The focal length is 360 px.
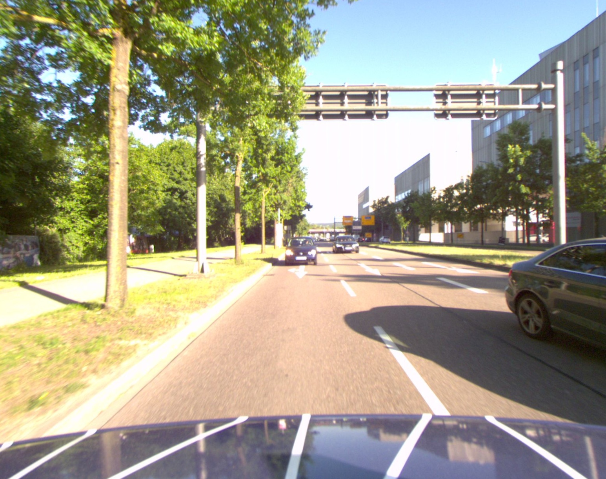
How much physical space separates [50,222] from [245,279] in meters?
11.5

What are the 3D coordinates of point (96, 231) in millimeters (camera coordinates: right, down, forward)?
(-13300, -521, 23156)

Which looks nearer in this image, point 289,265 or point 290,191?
point 289,265

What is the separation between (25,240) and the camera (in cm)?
1794

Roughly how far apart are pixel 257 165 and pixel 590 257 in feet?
69.6

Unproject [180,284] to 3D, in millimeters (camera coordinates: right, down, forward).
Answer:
(-3898, 1426, 11406)

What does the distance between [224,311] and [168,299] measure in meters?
1.63

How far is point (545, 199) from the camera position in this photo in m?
32.9

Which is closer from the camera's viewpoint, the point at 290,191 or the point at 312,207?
the point at 290,191

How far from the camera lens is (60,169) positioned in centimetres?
1579

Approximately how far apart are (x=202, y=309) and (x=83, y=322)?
204cm

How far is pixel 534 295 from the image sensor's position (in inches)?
184

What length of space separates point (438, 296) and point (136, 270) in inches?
473

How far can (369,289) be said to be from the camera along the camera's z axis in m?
10.4

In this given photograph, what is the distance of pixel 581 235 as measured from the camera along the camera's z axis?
3835 cm

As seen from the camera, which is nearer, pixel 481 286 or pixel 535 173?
pixel 481 286

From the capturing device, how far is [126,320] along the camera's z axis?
19.8 feet

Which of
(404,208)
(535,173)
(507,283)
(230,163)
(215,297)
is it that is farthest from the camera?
(404,208)

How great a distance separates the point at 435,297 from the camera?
8.94 metres

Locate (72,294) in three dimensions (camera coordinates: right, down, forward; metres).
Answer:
(-6.13, 1.45, 9.61)

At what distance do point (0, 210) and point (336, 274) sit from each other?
15176 millimetres

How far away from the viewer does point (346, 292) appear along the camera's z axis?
395 inches

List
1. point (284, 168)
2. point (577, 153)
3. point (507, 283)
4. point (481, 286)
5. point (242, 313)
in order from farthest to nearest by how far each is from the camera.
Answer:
point (577, 153) → point (284, 168) → point (242, 313) → point (481, 286) → point (507, 283)
